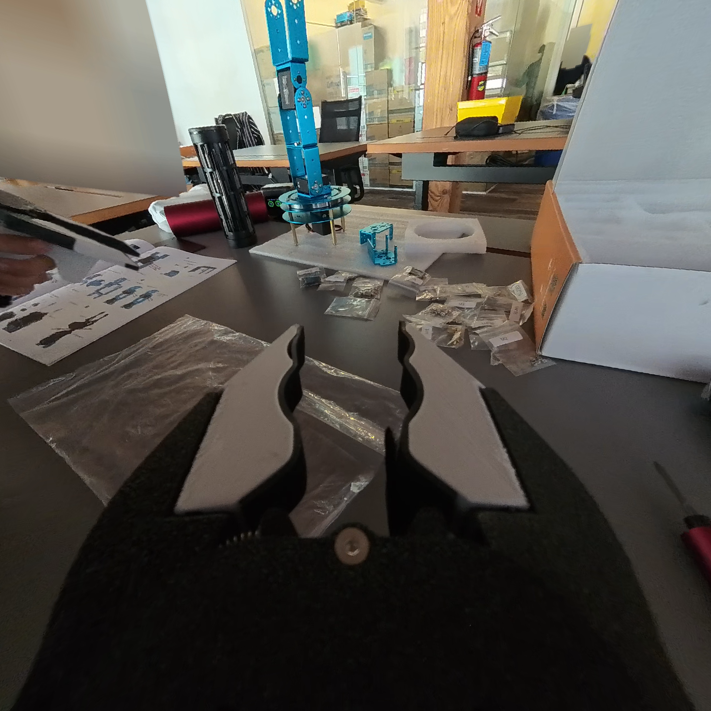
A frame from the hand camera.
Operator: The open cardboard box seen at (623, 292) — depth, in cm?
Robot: 21 cm.
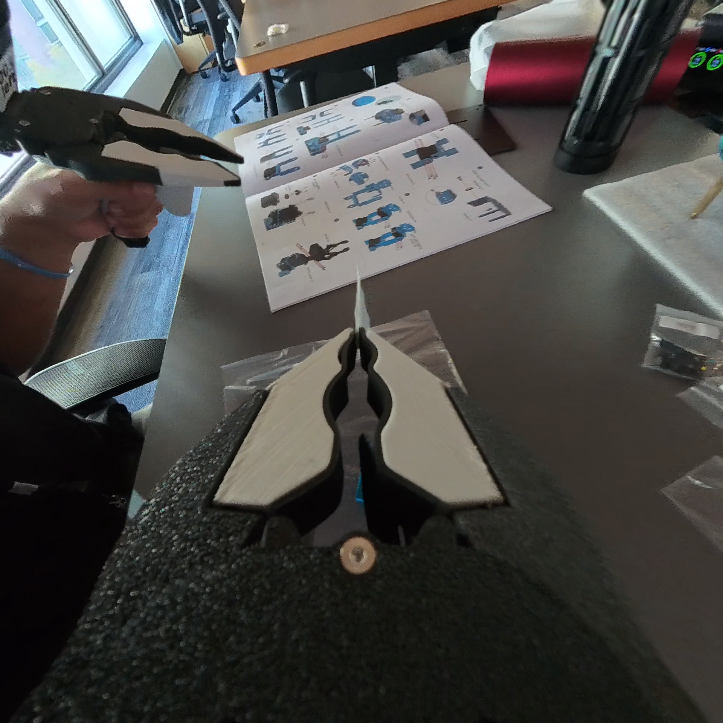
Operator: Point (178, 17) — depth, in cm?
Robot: 295 cm.
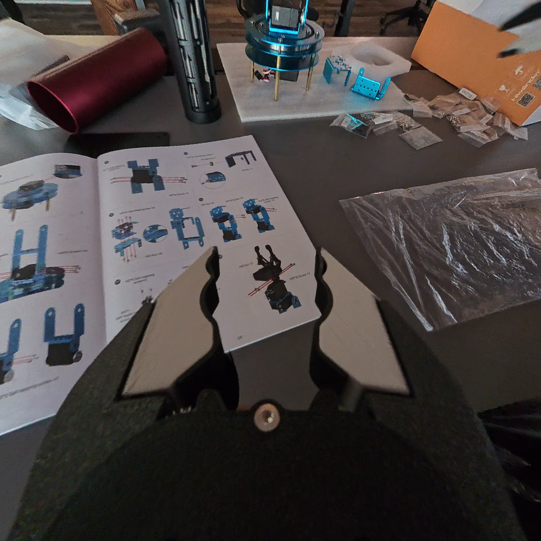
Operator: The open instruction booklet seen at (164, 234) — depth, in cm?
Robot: 24 cm.
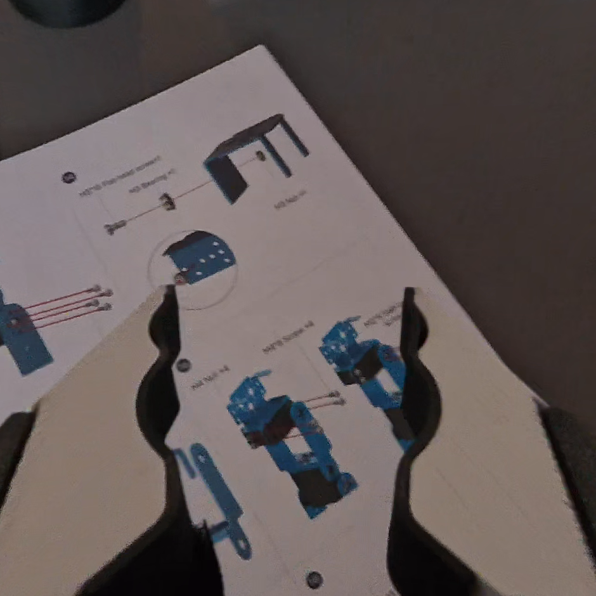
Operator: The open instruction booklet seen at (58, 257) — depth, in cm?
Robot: 19 cm.
